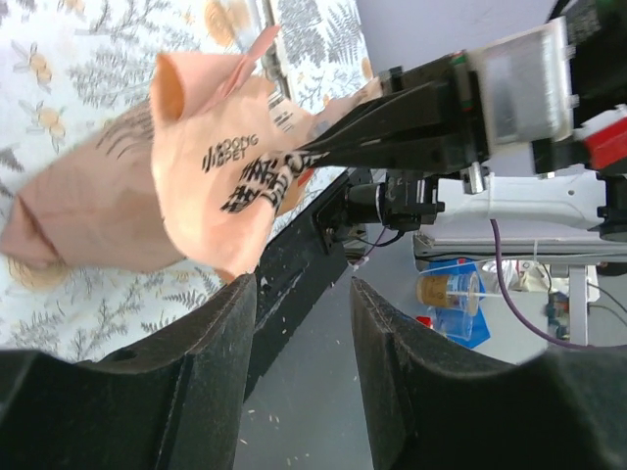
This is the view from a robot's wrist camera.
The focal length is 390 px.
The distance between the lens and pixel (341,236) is 23 inches.
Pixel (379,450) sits 4 inches from the camera.
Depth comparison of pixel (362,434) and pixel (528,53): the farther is pixel (362,434).
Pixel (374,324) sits 4 inches from the camera.
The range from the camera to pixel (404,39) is 28 inches.
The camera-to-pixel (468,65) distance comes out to 8 inches.
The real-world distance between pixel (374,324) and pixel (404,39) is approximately 29 inches.
